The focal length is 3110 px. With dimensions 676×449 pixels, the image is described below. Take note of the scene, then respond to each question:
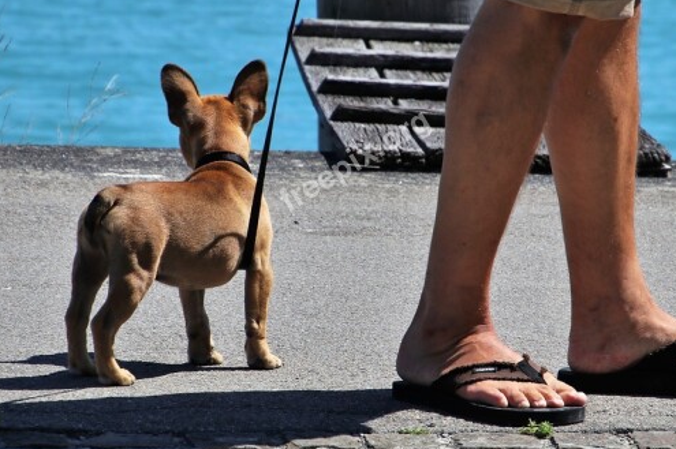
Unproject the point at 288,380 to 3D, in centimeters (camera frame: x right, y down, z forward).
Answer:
(-11, 34, 684)

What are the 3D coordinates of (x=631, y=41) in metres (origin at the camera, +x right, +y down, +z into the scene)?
(0.62, -0.39, 6.57)

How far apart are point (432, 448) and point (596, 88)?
997 millimetres

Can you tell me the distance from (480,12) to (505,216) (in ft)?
1.36

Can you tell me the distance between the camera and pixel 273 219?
9.97 m

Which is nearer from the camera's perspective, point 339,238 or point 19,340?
point 19,340

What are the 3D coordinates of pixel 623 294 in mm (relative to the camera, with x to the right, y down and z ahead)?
(612, 149, 6664)

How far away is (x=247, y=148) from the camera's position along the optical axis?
295 inches

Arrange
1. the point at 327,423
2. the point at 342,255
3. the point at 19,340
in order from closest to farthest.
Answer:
the point at 327,423 < the point at 19,340 < the point at 342,255

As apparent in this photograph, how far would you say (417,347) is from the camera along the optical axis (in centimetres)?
645

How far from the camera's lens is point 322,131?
42.0ft

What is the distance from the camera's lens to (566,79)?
6.51 metres

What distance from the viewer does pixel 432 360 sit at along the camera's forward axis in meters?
6.39

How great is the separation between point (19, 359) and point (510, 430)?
143cm

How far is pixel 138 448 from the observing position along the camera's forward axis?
226 inches

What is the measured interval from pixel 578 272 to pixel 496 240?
1.42 ft

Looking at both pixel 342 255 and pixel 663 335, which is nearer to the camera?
pixel 663 335

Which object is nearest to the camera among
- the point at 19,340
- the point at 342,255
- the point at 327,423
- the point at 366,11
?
the point at 327,423

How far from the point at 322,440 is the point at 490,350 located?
0.62m

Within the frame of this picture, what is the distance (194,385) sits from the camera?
6684mm

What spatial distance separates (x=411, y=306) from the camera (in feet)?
27.0

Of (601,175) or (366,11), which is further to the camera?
(366,11)

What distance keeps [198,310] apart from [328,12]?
20.9 feet
